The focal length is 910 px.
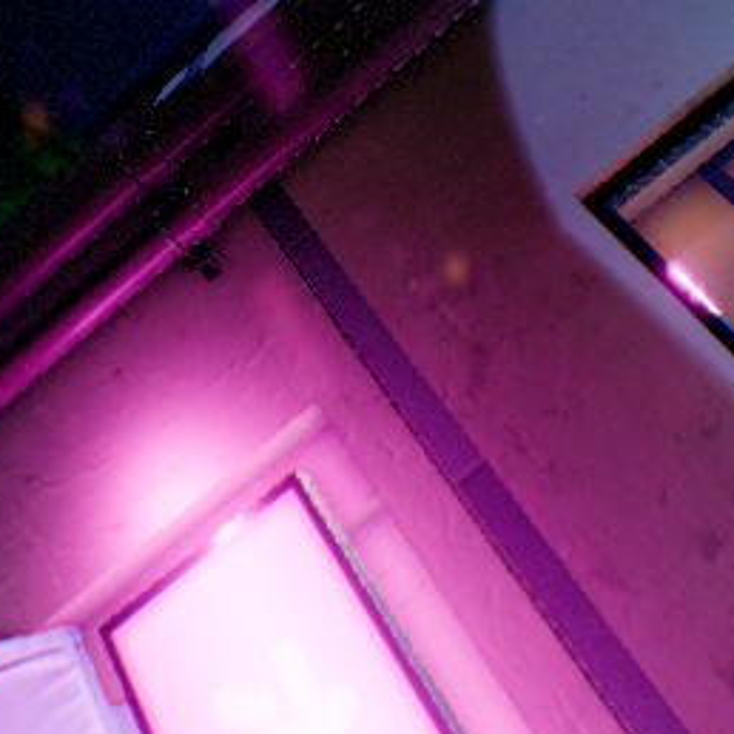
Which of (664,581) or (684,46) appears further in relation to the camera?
(684,46)

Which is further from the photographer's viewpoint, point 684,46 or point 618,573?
point 684,46

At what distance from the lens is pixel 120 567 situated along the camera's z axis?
4.17m

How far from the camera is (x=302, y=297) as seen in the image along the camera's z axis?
4.05 metres

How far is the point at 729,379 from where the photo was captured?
11.2 ft

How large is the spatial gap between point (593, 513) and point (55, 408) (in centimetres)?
249

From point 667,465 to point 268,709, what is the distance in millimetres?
1797

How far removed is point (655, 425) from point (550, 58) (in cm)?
159

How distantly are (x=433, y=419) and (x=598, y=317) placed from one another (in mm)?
752

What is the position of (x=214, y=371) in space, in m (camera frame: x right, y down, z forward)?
(-0.70, -0.01, 4.13)

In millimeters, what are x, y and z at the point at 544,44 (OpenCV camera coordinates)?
(772, -1428, 3893)

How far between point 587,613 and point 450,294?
126 cm

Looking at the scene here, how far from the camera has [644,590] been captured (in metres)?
3.40

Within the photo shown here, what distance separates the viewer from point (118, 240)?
14.7 ft

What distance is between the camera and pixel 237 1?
48.8m

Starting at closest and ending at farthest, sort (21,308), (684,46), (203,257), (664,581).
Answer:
(664,581) → (684,46) → (203,257) → (21,308)

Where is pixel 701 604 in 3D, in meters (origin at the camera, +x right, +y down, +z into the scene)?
(1.08, 0.74, 3.33)

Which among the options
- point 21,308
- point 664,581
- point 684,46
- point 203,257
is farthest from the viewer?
point 21,308

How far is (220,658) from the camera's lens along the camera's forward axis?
395 centimetres

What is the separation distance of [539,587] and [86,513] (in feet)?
6.58

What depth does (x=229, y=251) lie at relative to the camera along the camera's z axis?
423 centimetres

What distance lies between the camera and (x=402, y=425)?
12.4 feet

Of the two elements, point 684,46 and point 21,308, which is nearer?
point 684,46
